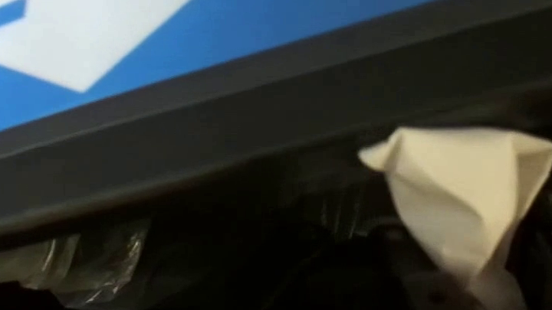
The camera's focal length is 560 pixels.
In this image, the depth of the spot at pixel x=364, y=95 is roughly 10.7 centimeters.
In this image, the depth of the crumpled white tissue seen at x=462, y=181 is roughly 10.6 centimeters.
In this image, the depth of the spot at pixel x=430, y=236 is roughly 11.4 centimeters.
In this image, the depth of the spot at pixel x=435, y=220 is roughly 11.3 centimeters.
